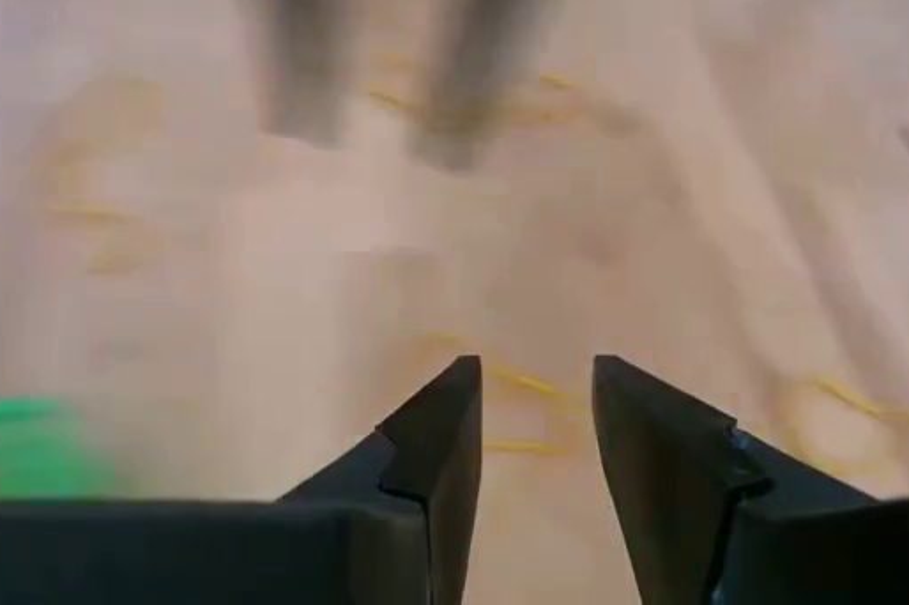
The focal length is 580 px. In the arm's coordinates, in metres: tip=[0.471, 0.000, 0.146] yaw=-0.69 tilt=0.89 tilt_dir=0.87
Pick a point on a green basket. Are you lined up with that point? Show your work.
Green basket: pixel (0, 451)
Going straight down, the gripper lands at: (507, 523)
Offset right in the image ≈ -0.190 m
Offset up in the image ≈ 0.018 m
Image right, in the arm's axes = (cos(yaw), sin(yaw)) = (cos(-0.69), sin(-0.69)) = (0.771, -0.637)
Image up, in the arm's axes = (-sin(yaw), cos(yaw)) = (0.637, 0.771)
Move = offset right × image right + offset up × image up = -0.190 × (0.771, -0.637) + 0.018 × (0.637, 0.771) = (-0.135, 0.135) m
Target = tip + move = (0.471, 0.000) + (-0.135, 0.135) = (0.336, 0.135) m
Length of the move = √((-0.135)² + 0.135²) = 0.191 m
Lined up (within 0.02 m)? 0.191 ≥ 0.02, so no
